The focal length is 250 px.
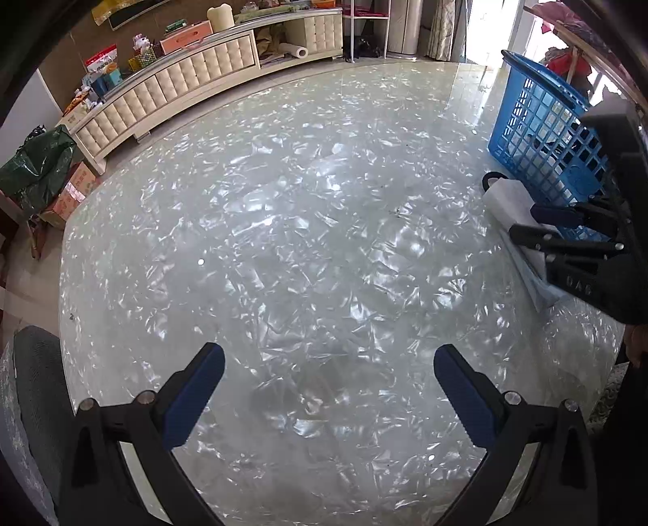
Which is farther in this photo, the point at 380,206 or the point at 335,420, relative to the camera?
the point at 380,206

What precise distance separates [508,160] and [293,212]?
9.44 inches

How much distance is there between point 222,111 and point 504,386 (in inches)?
17.07

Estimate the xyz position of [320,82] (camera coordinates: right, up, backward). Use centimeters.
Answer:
(-0.9, 28.2, -29.1)

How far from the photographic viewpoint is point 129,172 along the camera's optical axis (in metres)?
0.235

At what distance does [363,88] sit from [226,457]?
433 millimetres

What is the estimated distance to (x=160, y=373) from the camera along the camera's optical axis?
0.144m

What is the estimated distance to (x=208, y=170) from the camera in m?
0.220

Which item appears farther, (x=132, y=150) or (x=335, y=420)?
(x=132, y=150)

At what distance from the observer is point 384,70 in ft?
1.035

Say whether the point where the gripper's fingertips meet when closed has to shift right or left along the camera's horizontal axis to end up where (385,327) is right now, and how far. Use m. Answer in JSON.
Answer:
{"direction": "right", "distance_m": 0.038}

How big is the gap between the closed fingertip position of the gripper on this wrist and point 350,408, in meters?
0.053

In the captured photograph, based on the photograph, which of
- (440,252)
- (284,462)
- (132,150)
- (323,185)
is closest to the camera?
(284,462)

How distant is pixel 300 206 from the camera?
0.196 metres

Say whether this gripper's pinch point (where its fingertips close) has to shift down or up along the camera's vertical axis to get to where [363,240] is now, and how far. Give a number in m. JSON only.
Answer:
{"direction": "up", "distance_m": 0.058}

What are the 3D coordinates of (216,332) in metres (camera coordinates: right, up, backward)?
(-0.077, -0.043, -0.158)

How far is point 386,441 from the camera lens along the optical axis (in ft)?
0.418

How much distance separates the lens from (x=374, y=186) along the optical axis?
0.203 m

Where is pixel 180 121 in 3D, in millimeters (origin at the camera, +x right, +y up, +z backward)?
(-785, 801, -973)

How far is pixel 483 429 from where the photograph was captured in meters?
0.056

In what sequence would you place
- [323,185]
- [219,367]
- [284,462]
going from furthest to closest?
1. [323,185]
2. [284,462]
3. [219,367]

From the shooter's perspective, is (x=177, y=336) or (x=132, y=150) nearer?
(x=177, y=336)

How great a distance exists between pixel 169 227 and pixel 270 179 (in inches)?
4.13

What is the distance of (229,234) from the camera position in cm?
18.8

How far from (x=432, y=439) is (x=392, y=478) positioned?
0.125 ft

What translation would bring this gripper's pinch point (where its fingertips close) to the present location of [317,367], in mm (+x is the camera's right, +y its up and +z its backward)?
(-6, -26, -18)

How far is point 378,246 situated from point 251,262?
3.74 inches
